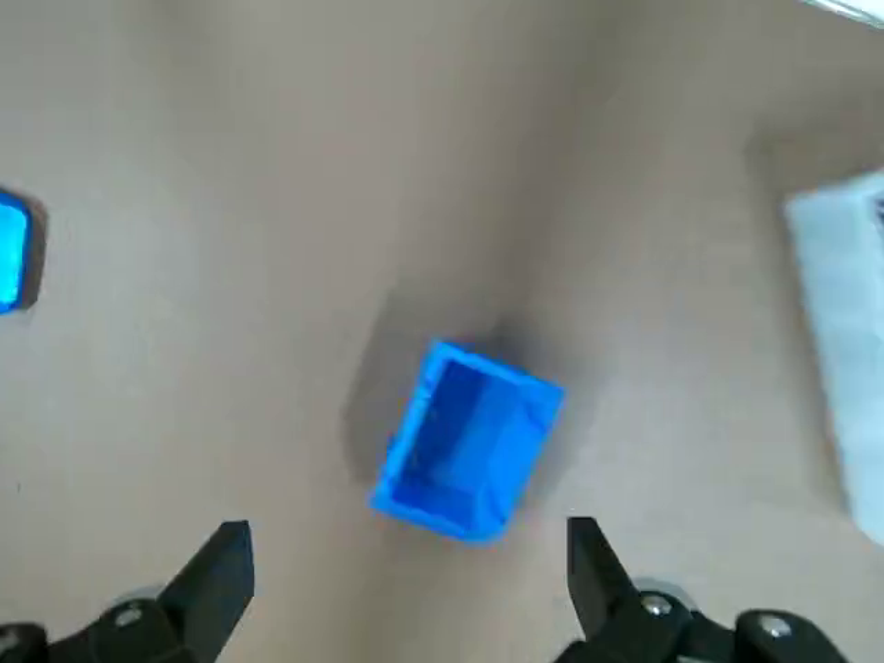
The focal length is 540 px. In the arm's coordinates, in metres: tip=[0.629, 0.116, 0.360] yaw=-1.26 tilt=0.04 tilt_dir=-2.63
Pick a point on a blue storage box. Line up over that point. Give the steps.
Blue storage box: pixel (467, 442)
Where the gripper would land: (433, 335)
Offset right in the image ≈ 0.032 m
Offset up in the image ≈ -0.107 m
Image right, in the arm's axes = (cos(yaw), sin(yaw)) = (cos(-1.26), sin(-1.26)) = (0.306, -0.952)
Image up, in the arm's axes = (-sin(yaw), cos(yaw)) = (0.952, 0.306)
Move = offset right × image right + offset up × image up = 0.032 × (0.306, -0.952) + (-0.107) × (0.952, 0.306) = (-0.092, -0.063) m
Target = tip + move = (0.629, 0.116) + (-0.092, -0.063) = (0.537, 0.053) m
Distance to move = √((-0.092)² + (-0.063)²) = 0.112 m
Lined up before moving (within 0.02 m)? 0.112 ≥ 0.02, so no
